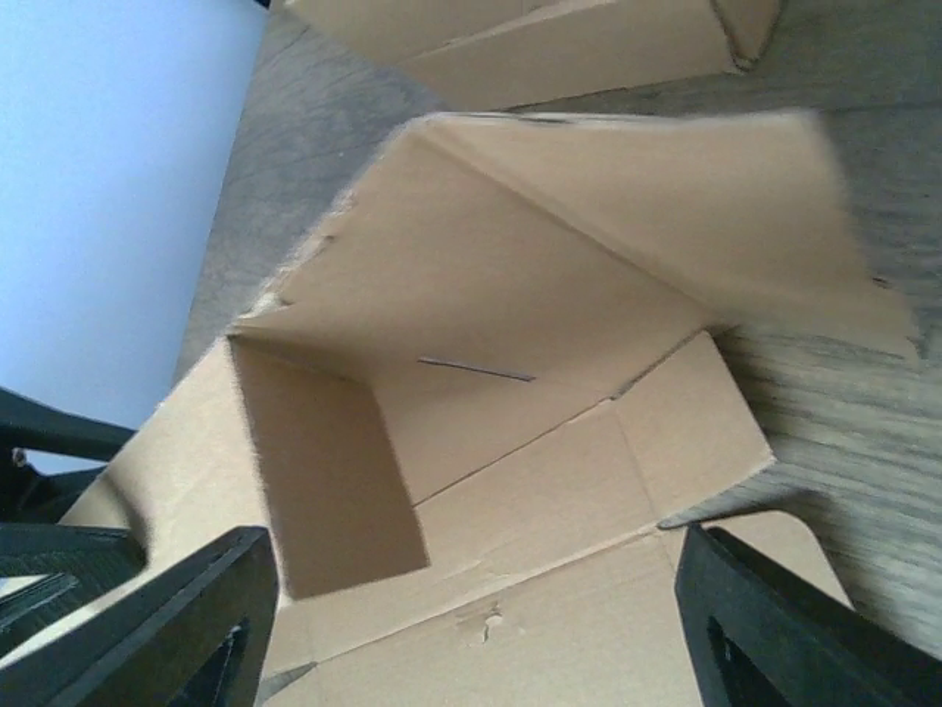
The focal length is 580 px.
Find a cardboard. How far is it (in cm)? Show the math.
Position in the image: (489, 52)
Opposite edges: (364, 55), (760, 55)
Span in pixels = 760 - 364 = 396 px
True span ~ 19.9 cm
Depth = focal length * true span / span in pixels = 580 * 19.9 / 396 = 29.1 cm
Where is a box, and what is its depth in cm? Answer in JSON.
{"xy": [462, 408], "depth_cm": 22.1}
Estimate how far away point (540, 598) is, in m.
0.265
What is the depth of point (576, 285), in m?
0.162
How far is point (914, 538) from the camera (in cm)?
18.0
